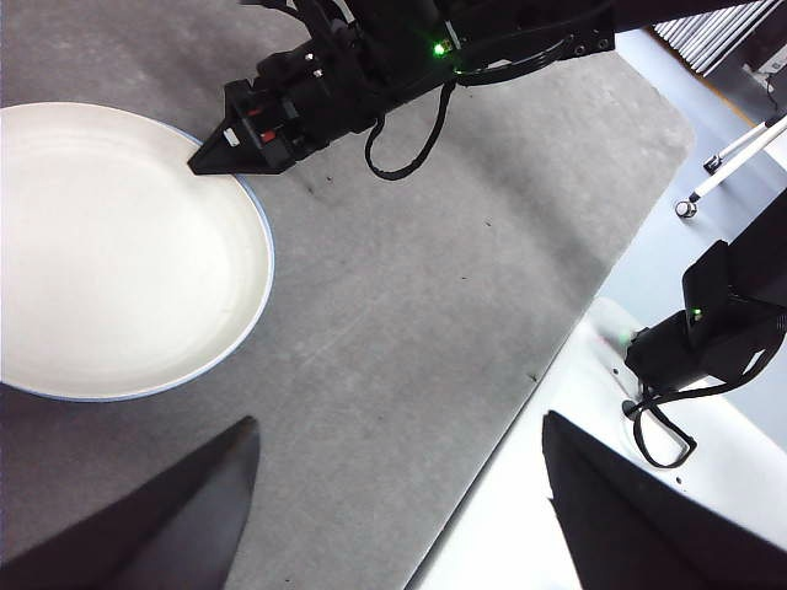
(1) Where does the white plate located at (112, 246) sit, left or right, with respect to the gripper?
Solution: For alignment with the white plate located at (112, 246), the direction of travel is left.
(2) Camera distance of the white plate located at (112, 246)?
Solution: The distance from the camera to the white plate located at (112, 246) comes out to 34.7 centimeters.
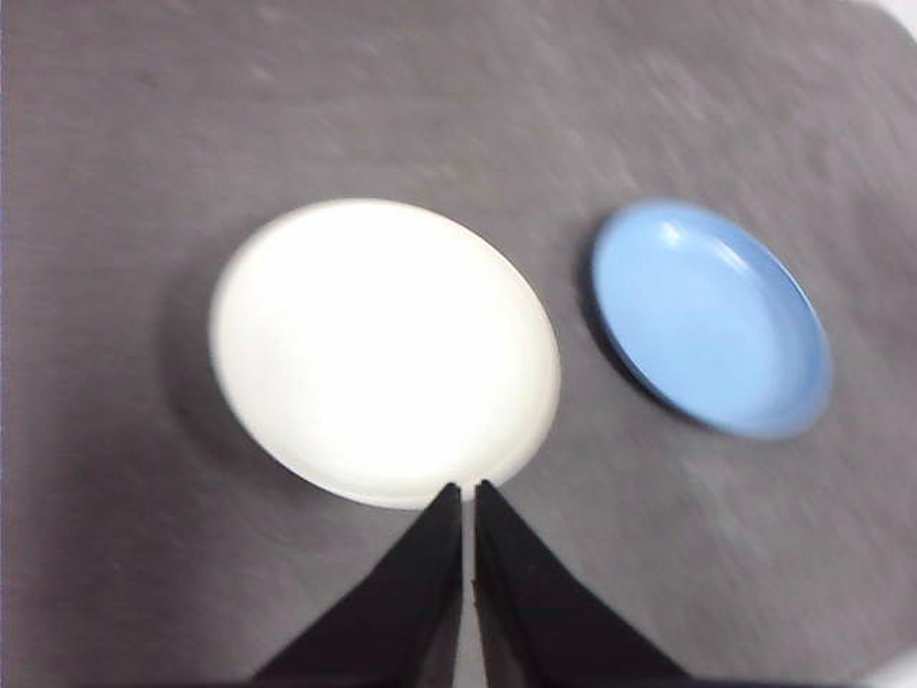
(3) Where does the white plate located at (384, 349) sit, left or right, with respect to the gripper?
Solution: For alignment with the white plate located at (384, 349), the direction of travel is left.
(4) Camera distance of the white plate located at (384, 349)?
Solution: The distance from the camera to the white plate located at (384, 349) comes out to 40.1 centimeters.
